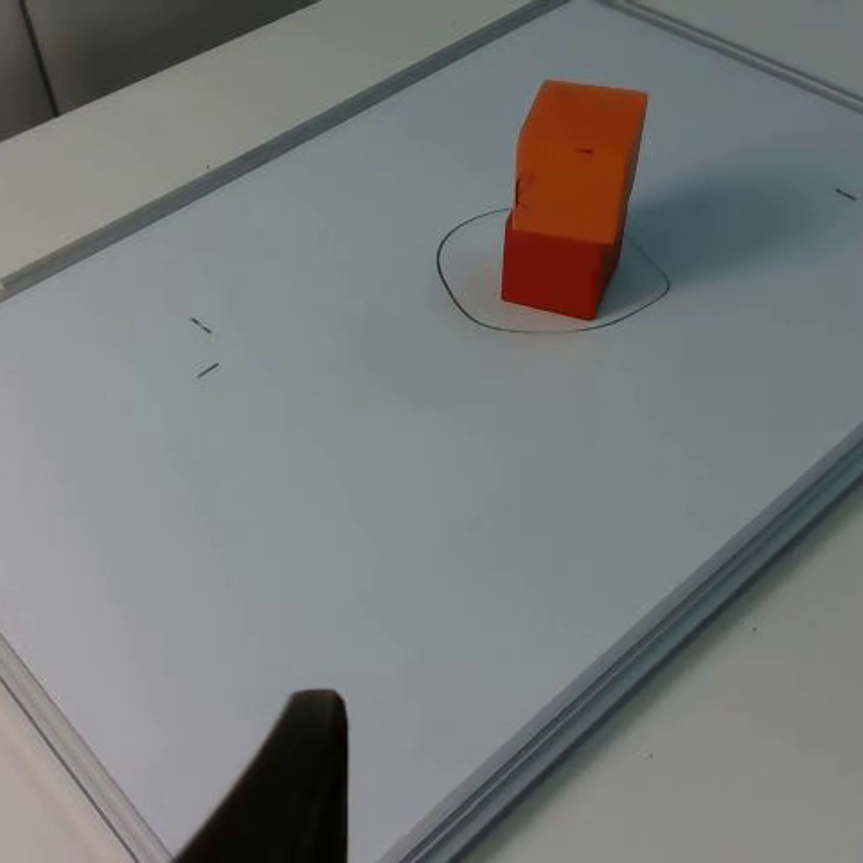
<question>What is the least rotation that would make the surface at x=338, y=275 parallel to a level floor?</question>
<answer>Roughly 1°.</answer>
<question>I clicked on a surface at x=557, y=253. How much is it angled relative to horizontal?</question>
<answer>Roughly 85°.</answer>
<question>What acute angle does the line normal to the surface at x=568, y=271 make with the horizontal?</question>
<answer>Roughly 4°.</answer>
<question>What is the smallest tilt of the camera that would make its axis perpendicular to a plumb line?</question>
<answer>Roughly 48°.</answer>
